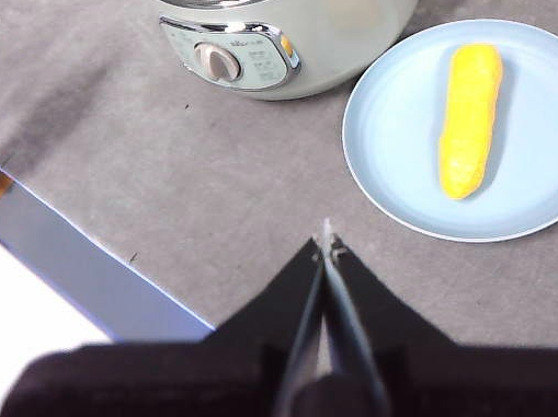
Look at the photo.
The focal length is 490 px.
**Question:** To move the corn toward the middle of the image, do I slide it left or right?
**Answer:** Left

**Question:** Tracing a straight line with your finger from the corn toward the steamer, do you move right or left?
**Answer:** Left

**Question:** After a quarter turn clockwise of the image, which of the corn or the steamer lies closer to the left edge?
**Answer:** The corn

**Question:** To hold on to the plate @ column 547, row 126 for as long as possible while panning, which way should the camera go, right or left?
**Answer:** Right

